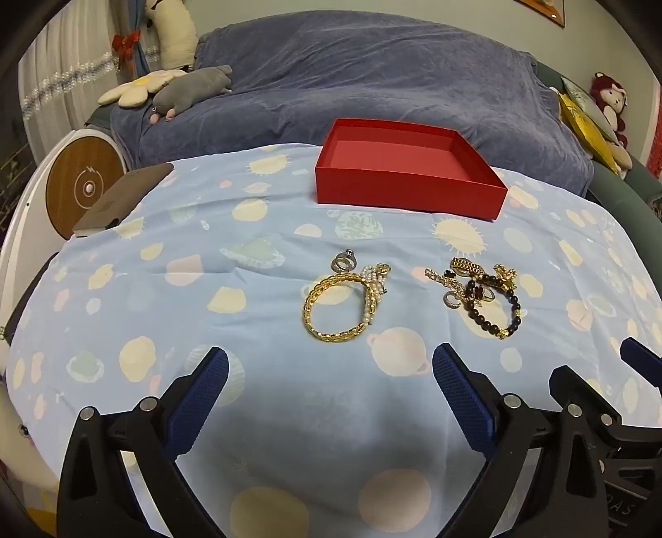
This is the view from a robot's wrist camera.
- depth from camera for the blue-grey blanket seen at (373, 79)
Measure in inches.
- The blue-grey blanket seen at (373, 79) appears at a camera distance of 35.0 inches.
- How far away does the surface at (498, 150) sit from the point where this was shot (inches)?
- The depth of the surface at (498, 150) is 27.9 inches.
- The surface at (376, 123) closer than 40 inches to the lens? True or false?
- True
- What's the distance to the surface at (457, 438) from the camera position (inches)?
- Along the camera's viewing axis, the surface at (457, 438) is 5.3 inches out.
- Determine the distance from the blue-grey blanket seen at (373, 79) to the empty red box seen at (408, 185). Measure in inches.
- Measured point to point, the blue-grey blanket seen at (373, 79) and the empty red box seen at (408, 185) are 39.6 inches apart.
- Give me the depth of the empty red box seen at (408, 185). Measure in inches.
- The range from the camera to the empty red box seen at (408, 185) is 10.7 inches.
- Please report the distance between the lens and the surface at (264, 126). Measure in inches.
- Measured from the camera, the surface at (264, 126) is 30.0 inches away.
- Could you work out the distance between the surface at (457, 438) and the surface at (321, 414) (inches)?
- Measured point to point, the surface at (457, 438) and the surface at (321, 414) are 3.8 inches apart.
